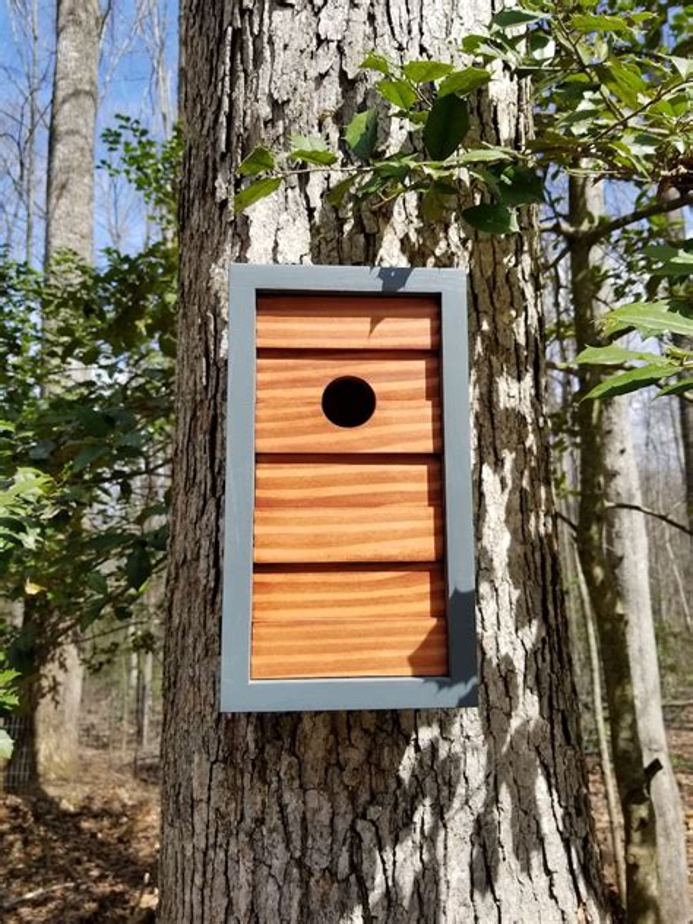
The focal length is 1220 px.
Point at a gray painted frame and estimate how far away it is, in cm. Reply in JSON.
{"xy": [243, 500], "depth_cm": 84.4}
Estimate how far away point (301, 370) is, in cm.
87.4
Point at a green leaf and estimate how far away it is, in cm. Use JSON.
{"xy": [632, 380], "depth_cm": 69.1}
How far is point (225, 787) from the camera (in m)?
0.880
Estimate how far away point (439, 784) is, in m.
0.878
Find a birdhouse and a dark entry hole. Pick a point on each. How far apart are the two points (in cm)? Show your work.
Birdhouse: pixel (348, 493), depth ≈ 86.1 cm
Dark entry hole: pixel (348, 401), depth ≈ 95.3 cm
Difference across the image ≈ 7.0 cm
Depth difference = 95.3 − 86.1 = 9.2 cm
Straight-line distance = √(difference across the image² + depth difference²) = √(7.0² + 9.2²) = 11.6 cm
